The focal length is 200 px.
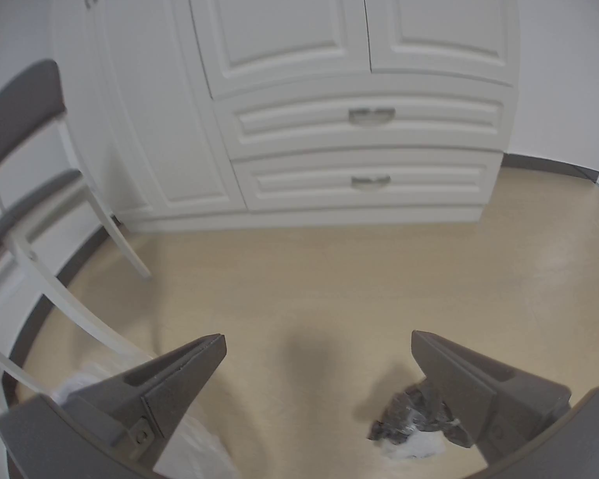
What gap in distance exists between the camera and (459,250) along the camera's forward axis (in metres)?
0.48

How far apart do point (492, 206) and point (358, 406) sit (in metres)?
0.83

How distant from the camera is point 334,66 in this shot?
0.36 m

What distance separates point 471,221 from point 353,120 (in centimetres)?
52.4

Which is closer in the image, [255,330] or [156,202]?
[255,330]

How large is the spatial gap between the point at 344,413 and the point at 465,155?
65.3 cm

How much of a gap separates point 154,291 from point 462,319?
85.9cm

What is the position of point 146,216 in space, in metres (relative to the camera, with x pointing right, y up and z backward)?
(-0.692, 0.102, -0.795)

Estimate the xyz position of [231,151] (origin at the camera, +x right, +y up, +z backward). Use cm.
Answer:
(-19.6, 25.0, -54.0)

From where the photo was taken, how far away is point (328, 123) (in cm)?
44.5

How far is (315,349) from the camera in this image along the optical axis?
1.249 feet

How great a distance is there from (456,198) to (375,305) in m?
0.41

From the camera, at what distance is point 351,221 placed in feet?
2.14

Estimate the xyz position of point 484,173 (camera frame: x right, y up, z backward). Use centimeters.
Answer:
(52.6, 18.8, -42.6)

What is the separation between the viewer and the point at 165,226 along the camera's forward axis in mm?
837

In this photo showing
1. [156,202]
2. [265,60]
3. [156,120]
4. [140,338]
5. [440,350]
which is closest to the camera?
[440,350]

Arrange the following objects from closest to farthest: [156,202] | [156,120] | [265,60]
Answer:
1. [265,60]
2. [156,120]
3. [156,202]

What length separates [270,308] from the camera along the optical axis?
0.47 meters

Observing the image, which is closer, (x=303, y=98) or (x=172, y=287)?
(x=303, y=98)

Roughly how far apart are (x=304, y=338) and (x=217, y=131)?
571 mm

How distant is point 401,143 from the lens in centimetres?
43.8

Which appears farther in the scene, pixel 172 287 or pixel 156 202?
pixel 156 202

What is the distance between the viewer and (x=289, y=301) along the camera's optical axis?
1.575 ft
